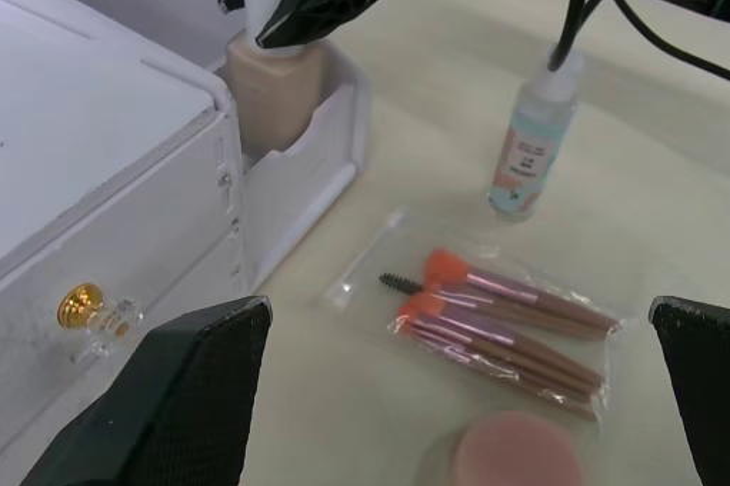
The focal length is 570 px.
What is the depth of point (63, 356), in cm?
16.4
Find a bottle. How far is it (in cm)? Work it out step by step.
Position in the image: (547, 97)
Opposite edges: (510, 124), (562, 142)
Size in the image = √((562 - 510)² + (142 - 124)²) = 55 px
Actual size ≈ 3.0 cm
Distance = focal length · actual size / size in the image = 570 · 3.0 / 55 = 31.1 cm
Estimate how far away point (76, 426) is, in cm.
6.1
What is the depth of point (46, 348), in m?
0.16
